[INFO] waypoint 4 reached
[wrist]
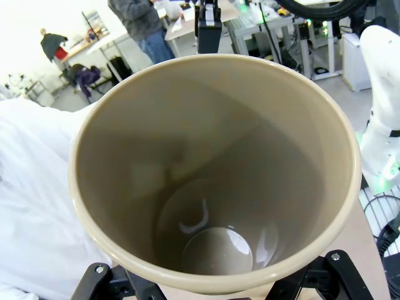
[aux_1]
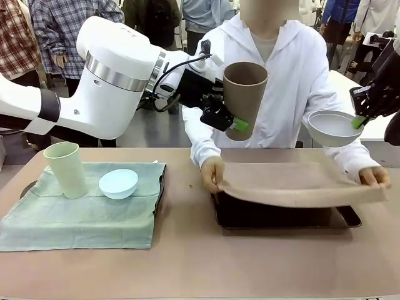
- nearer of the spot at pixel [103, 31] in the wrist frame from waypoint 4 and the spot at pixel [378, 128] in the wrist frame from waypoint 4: spot at pixel [378, 128] in the wrist frame from waypoint 4
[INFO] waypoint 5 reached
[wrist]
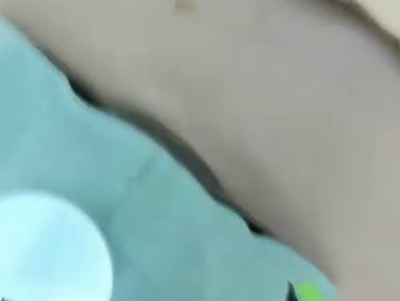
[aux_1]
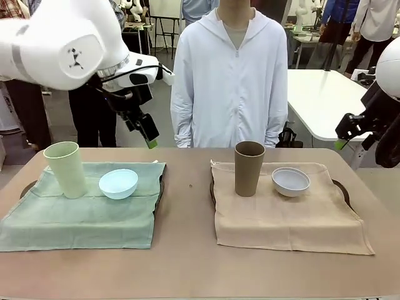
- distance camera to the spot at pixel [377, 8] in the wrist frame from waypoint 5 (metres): 0.36
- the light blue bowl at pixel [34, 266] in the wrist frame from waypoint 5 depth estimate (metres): 0.33
